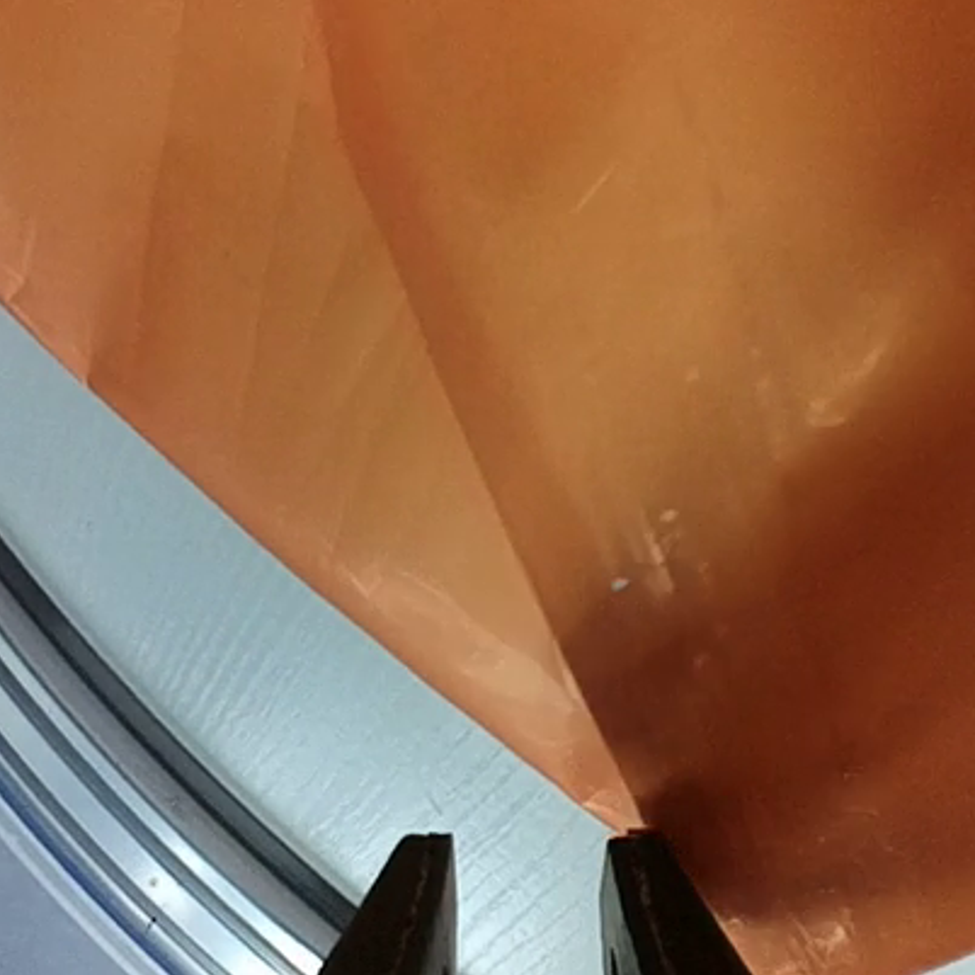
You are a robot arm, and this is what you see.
Input: The paper seen at (740,306): left or right of the hand? Answer in JSON.
Output: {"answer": "right"}
Input: Does the TCP fall short of the paper seen at (740,306) after 6 centimetres along its heading? Answer in JSON.
Output: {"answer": false}
